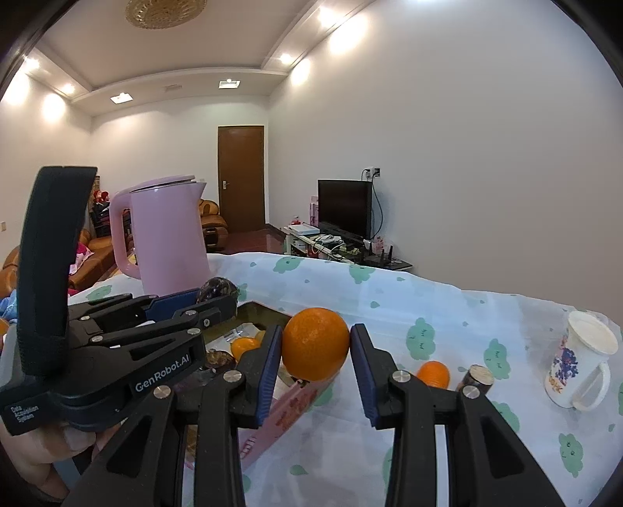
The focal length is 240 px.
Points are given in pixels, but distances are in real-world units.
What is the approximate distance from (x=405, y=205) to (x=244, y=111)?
12.496 ft

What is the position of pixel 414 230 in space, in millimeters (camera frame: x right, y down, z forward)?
(665, -254, 1486)

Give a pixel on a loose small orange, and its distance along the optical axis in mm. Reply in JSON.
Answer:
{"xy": [433, 373], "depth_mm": 196}

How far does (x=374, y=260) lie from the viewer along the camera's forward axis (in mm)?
1520

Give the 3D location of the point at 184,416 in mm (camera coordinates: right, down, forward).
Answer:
(-44, 50, 61)

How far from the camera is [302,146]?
9.062 feet

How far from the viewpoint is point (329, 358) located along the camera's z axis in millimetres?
107

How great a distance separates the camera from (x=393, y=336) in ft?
1.025

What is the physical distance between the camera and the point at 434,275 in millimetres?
1388

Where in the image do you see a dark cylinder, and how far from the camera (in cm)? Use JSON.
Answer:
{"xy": [478, 376], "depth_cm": 18.4}

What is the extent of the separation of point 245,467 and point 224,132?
464.8 cm

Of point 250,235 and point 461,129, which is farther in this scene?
point 250,235

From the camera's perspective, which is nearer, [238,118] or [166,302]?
[166,302]

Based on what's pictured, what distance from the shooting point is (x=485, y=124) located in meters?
0.851

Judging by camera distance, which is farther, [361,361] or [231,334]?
[231,334]

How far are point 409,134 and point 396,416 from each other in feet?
5.638

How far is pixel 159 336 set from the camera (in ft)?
0.338

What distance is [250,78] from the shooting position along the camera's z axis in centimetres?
288.9

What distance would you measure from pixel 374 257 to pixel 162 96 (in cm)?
452.5
